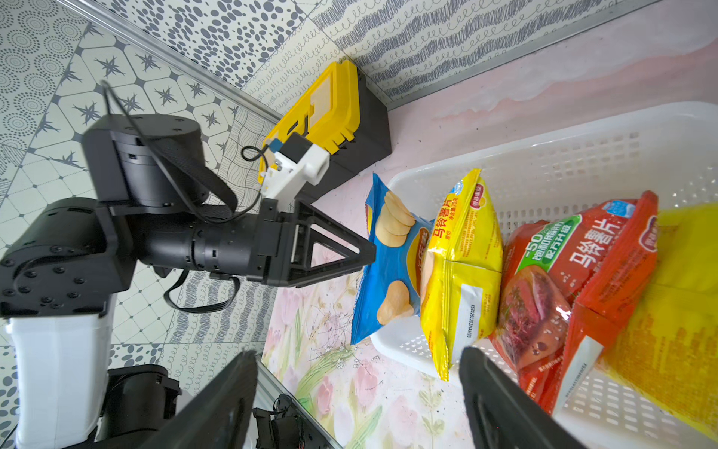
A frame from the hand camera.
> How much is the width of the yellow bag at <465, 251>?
roughly 7.1 centimeters
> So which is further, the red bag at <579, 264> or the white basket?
the white basket
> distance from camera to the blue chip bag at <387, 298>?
roughly 25.9 centimeters
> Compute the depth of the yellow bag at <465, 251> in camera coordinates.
roughly 23.4 centimeters
